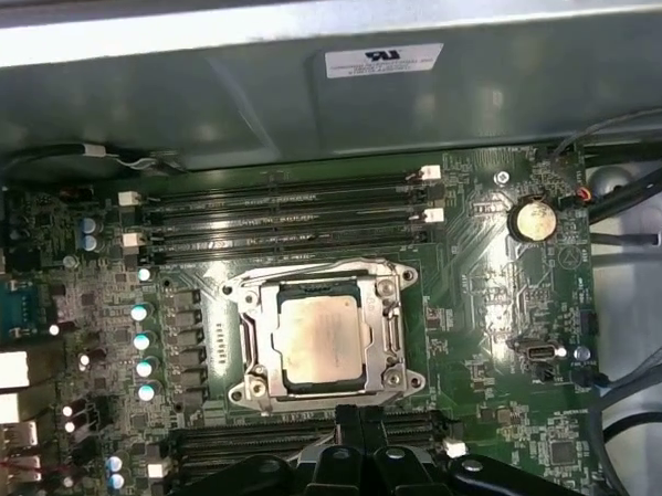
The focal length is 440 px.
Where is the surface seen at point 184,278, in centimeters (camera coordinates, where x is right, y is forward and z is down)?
(-7.7, 22.9, 1.6)

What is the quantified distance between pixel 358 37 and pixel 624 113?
0.517 feet

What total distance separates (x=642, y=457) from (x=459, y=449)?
11.6 centimetres

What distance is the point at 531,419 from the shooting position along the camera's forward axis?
8.92 inches

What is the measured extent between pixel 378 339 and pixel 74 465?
0.554 feet

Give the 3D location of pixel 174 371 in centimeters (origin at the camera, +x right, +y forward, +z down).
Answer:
(-8.2, 22.8, 6.5)

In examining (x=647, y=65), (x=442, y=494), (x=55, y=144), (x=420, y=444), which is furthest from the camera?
(x=420, y=444)

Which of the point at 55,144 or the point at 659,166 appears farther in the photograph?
the point at 659,166

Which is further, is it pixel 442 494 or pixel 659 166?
pixel 659 166

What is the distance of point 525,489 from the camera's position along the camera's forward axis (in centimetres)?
9.7

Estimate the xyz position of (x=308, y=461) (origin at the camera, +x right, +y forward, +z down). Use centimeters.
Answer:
(-0.6, 11.3, 5.6)

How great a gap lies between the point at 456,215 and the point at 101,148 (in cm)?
17.0

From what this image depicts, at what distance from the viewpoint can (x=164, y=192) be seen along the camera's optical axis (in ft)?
0.75

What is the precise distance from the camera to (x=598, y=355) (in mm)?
226

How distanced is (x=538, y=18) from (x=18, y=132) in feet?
0.55

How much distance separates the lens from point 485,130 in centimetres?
19.5

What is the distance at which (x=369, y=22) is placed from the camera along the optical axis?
79 mm

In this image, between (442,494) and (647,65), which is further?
(647,65)

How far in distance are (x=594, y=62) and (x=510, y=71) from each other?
0.02m

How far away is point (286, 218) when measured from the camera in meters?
0.23

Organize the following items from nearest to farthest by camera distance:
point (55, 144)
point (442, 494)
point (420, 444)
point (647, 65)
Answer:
point (442, 494) < point (647, 65) < point (55, 144) < point (420, 444)

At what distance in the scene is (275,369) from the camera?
0.22m

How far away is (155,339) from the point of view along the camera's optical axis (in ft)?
0.75
